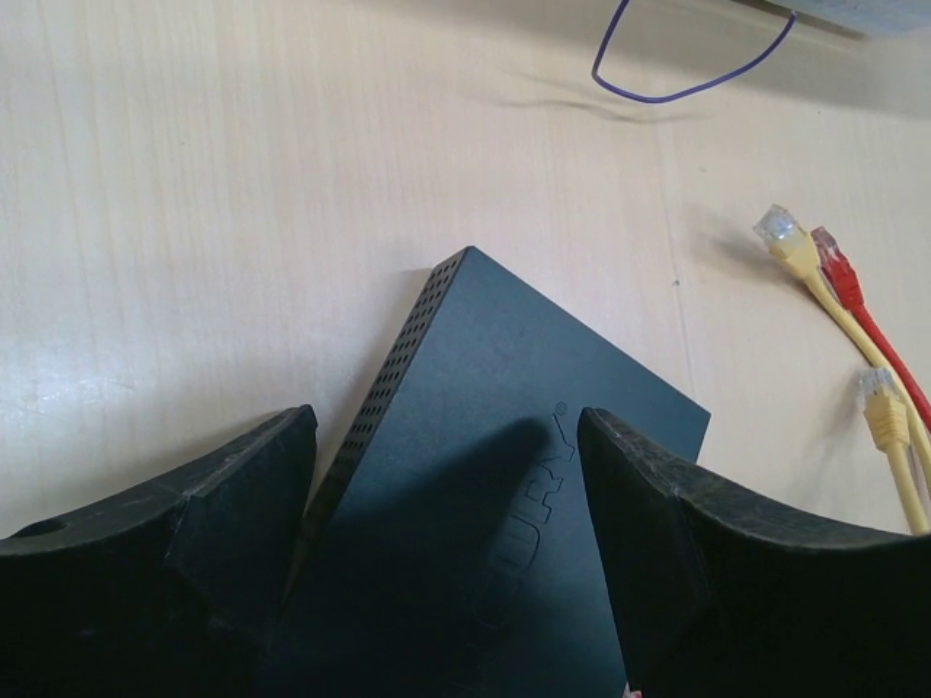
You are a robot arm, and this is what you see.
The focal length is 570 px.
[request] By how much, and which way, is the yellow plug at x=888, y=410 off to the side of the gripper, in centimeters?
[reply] right 18.6 cm
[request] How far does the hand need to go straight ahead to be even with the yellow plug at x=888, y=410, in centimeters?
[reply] 5.2 cm
